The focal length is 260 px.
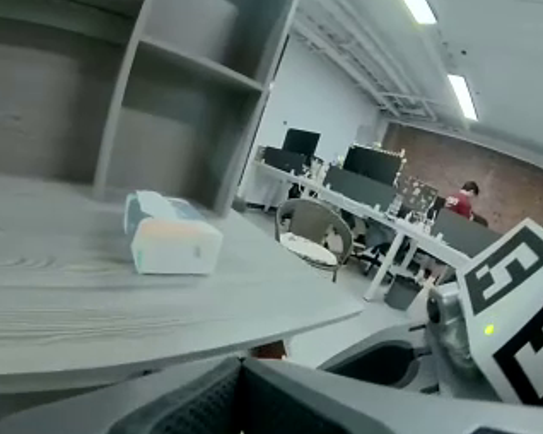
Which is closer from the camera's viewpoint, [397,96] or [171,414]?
[171,414]

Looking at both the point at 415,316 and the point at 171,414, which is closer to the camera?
the point at 171,414

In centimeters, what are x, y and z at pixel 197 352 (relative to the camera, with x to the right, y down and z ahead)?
(-5.3, 10.0, 16.9)

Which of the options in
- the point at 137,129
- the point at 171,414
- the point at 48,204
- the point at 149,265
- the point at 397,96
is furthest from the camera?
the point at 397,96

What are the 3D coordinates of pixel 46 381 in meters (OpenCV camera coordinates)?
(-0.128, 0.096, 0.098)

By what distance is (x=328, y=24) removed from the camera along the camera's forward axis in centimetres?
304.4

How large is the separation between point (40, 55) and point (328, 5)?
3.093m

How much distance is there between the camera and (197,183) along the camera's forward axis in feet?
1.917

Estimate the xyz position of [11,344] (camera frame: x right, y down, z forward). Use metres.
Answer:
(-0.156, 0.077, 0.098)

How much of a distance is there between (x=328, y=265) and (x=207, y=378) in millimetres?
1471

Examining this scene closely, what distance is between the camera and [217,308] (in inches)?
8.98

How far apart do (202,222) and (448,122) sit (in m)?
5.672

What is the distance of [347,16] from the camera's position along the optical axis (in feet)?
8.334

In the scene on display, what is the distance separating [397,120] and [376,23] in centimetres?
273.8

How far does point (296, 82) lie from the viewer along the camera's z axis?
12.042 feet

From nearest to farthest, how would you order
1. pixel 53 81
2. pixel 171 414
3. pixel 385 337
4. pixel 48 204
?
1. pixel 171 414
2. pixel 385 337
3. pixel 48 204
4. pixel 53 81

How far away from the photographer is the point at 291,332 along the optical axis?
0.241 meters

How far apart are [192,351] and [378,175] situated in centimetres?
251.4

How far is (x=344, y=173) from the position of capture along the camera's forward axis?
2624 mm

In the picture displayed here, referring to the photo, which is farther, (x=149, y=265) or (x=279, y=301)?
(x=279, y=301)

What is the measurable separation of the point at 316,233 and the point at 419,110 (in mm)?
4250

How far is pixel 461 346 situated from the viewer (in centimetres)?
12.8

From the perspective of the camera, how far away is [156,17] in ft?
1.289
